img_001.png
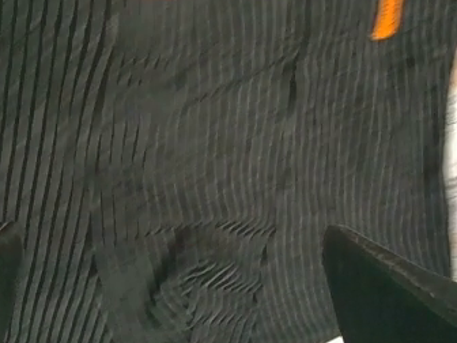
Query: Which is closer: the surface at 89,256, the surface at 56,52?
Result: The surface at 56,52.
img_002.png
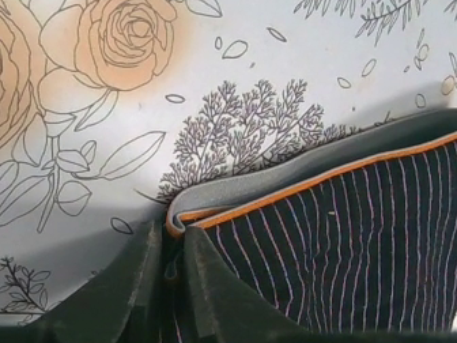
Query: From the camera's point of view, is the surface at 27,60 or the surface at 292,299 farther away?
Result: The surface at 292,299.
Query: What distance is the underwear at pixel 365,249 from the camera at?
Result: 7.9 inches.
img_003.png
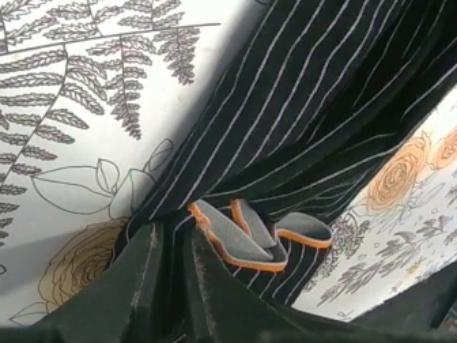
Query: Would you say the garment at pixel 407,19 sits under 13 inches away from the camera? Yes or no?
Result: Yes.
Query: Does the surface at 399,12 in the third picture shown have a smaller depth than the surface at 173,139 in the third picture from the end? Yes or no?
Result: Yes.
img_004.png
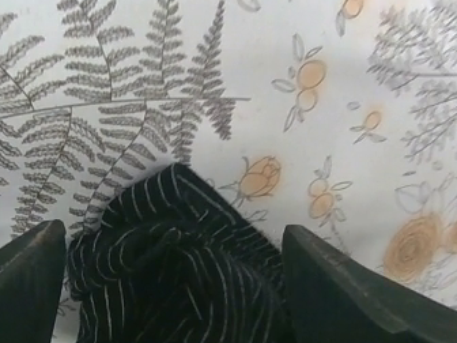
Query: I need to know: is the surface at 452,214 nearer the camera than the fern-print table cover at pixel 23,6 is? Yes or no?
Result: No.
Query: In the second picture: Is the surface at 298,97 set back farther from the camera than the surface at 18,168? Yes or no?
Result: Yes.
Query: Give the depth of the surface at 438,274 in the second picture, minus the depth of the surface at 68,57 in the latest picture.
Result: 2.9 inches.
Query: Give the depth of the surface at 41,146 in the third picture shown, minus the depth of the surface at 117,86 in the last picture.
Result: -2.0 inches.
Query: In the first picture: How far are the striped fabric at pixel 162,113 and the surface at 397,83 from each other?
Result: 4.9 inches.
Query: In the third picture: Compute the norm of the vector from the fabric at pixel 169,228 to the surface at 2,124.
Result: 2.1 inches.
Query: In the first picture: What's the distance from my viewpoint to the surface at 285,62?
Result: 9.4 inches.
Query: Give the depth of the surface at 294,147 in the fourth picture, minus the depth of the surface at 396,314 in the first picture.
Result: 4.5 inches.
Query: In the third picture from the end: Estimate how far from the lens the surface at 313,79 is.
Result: 6.7 inches.
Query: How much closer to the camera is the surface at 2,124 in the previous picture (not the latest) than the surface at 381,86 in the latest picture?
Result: 4.7 inches.
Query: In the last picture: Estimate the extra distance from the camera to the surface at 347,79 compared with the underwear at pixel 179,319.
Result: 2.0 inches.
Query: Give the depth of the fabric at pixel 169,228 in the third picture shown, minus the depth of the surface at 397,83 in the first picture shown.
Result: -5.2 inches.
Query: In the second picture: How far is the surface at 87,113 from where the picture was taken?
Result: 4.9 inches.
